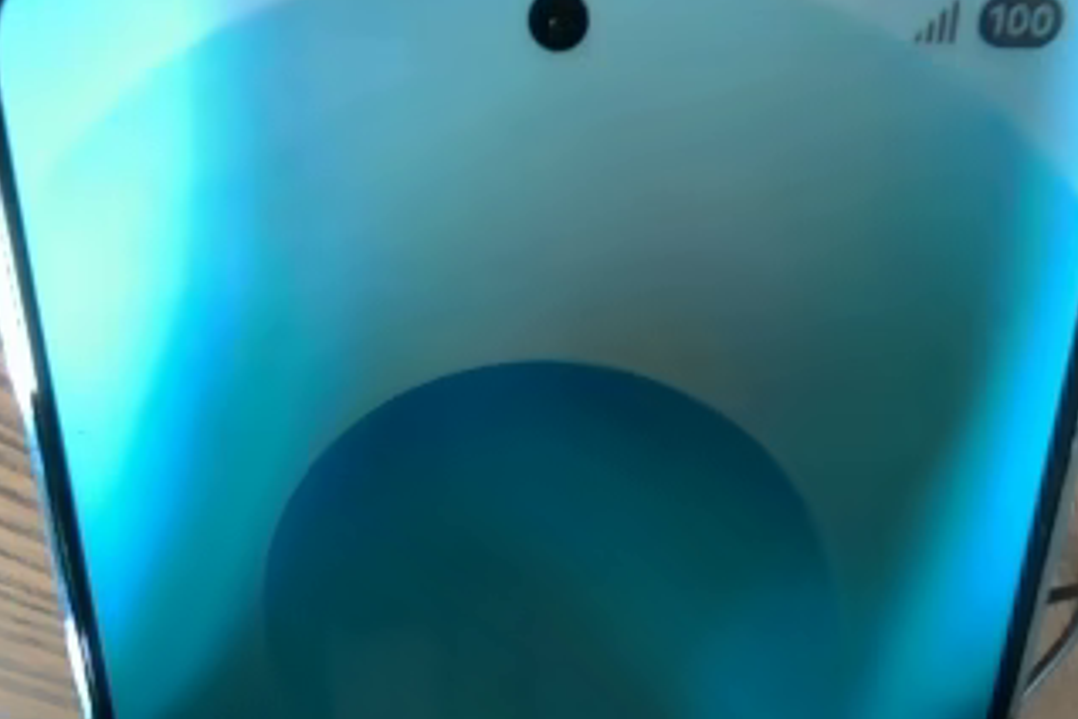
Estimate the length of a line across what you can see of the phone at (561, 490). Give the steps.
Actual span ≈ 7.0 cm
Edges: (42, 490), (1062, 490)
Apparent span = 1062 - 42 = 1020 px
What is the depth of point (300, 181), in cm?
6.7
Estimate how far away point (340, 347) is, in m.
0.072
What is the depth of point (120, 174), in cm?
6.7
